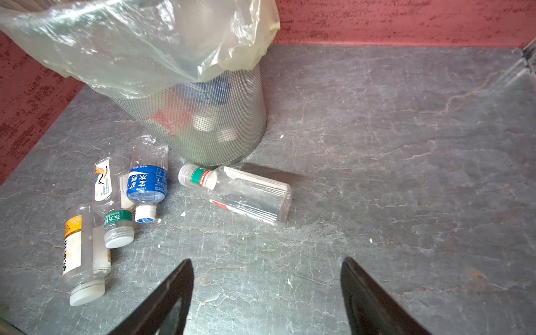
The z-distance from the camera to the blue-labelled bottle at <147, 182> is 334 mm.
To center on the blue-labelled bottle at <147, 182>, the arm must translate left.
